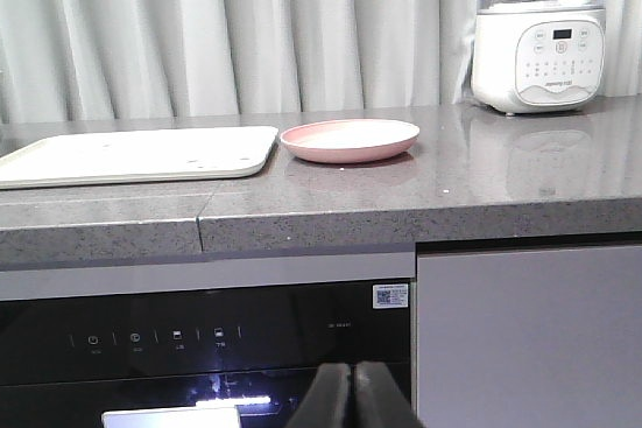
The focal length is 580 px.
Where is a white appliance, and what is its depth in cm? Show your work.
Location: (538, 51)
Endpoints: (473, 57), (602, 57)
Span in the image = 602 - 473 = 129 px
Real span ≈ 22.1 cm
Depth = focal length * real span / span in the image = 580 * 22.1 / 129 = 99.4 cm
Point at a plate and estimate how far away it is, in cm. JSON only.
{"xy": [368, 134], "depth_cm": 88.8}
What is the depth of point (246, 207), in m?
0.628
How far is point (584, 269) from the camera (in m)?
0.643
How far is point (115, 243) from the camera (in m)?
0.605
